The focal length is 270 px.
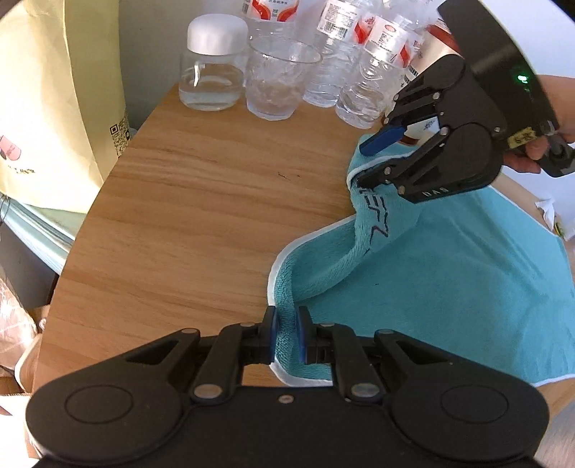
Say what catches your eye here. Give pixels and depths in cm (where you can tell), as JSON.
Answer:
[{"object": "clear tumbler", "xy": [280, 83]}, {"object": "glass jar", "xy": [212, 68]}, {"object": "teal microfibre towel", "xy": [449, 281], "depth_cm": 23.5}, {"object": "rounded wooden bench", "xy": [187, 216], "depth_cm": 20.3}, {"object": "pale yellow paper bag", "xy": [54, 108]}]

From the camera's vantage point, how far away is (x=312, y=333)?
0.333 ft

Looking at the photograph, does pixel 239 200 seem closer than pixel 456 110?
No

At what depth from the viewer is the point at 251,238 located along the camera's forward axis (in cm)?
20.8

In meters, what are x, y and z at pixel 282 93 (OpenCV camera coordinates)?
(-0.004, -0.156, 0.247)

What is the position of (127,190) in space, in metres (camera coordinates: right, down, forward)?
(-0.137, -0.046, 0.200)

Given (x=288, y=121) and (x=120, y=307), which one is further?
(x=288, y=121)

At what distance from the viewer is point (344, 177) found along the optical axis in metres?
0.265

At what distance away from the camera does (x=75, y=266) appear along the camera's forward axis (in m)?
0.160

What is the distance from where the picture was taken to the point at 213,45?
19.8 cm

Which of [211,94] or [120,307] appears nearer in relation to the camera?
[120,307]

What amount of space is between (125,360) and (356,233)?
0.572ft

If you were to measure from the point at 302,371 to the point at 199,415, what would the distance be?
0.110 m

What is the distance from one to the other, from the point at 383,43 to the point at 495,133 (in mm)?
200

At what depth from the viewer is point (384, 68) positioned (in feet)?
0.784

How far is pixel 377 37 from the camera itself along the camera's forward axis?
212 mm

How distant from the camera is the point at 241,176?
233 mm
